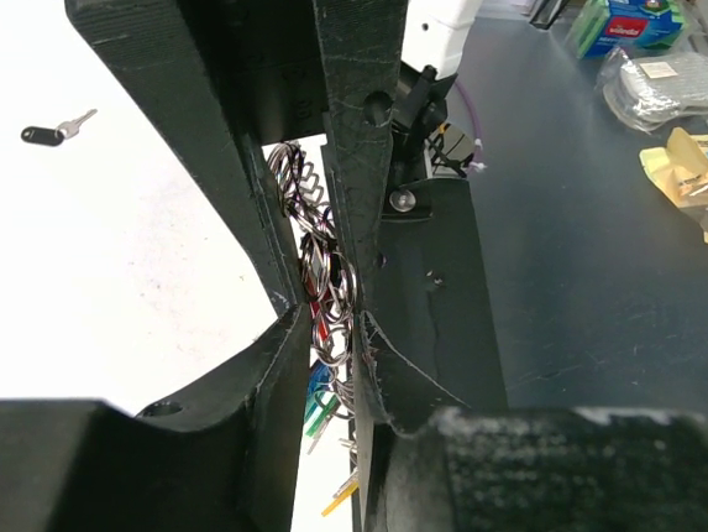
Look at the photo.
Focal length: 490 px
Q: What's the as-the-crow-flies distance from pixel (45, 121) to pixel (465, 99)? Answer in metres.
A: around 0.528 metres
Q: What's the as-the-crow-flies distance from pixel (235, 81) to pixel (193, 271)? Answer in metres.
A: around 0.397 metres
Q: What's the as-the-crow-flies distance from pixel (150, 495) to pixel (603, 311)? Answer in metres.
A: around 0.591 metres
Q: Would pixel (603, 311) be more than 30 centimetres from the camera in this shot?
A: yes
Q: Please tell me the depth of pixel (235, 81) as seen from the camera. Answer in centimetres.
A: around 13.8 centimetres
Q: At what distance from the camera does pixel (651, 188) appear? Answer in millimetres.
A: around 634 millimetres
